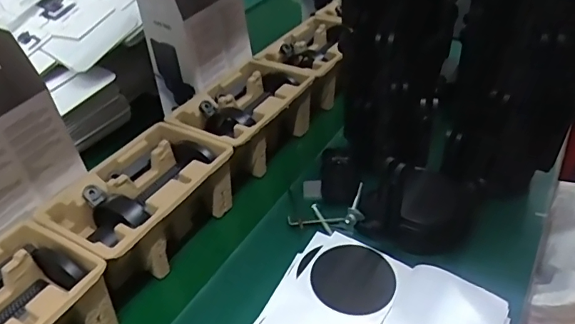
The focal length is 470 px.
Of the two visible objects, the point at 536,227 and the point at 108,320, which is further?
the point at 536,227

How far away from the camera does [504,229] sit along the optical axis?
67.2 cm

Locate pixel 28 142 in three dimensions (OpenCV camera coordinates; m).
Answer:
(-0.300, -0.023, 0.544)

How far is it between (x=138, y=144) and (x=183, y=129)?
0.066 m

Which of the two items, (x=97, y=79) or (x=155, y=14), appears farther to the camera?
(x=97, y=79)

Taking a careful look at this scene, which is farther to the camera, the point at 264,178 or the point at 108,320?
the point at 264,178

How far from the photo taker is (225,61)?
2.580 feet

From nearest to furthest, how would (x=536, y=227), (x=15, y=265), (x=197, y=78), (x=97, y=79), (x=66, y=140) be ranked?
(x=15, y=265), (x=66, y=140), (x=536, y=227), (x=197, y=78), (x=97, y=79)

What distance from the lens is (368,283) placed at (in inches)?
21.09

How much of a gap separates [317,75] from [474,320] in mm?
440

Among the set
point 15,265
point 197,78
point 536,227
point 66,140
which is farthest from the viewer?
point 197,78

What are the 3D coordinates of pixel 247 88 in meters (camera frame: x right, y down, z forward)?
(-0.068, -0.125, 0.798)

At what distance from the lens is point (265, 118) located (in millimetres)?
698

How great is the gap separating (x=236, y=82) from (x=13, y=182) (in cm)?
38.2

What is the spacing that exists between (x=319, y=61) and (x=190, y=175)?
1.139 feet

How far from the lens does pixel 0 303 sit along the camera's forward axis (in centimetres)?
49.9

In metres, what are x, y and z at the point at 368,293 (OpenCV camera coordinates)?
(0.091, 0.147, 0.526)

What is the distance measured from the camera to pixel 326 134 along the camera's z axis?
86.8 cm

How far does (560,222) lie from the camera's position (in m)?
1.025

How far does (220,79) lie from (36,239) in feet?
1.229

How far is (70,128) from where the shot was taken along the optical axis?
838mm

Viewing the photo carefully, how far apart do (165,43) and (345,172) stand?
1.156 ft

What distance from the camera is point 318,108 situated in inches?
34.35
